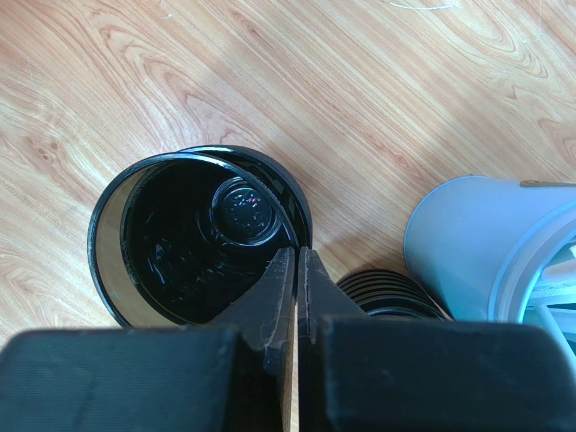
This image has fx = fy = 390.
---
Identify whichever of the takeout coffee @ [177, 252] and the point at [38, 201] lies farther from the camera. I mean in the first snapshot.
It's the point at [38, 201].

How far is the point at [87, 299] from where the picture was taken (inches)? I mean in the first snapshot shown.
About 12.4 in from the camera.

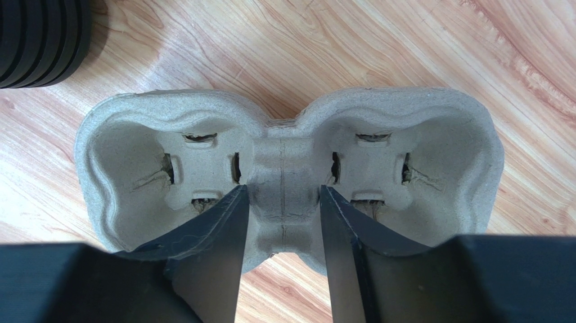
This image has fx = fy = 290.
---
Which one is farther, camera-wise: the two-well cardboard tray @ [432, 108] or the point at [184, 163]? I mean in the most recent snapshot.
The point at [184, 163] lies farther out.

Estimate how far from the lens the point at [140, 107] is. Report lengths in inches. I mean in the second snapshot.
I'd estimate 5.6 in.

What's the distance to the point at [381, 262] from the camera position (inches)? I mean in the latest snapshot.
Around 2.2 in.

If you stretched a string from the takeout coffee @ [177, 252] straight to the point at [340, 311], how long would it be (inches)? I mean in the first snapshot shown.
roughly 5.6 in

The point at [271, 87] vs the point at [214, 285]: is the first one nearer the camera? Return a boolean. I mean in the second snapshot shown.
False

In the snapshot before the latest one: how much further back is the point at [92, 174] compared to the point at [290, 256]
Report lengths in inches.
The point at [92, 174] is farther by 6.5 in.

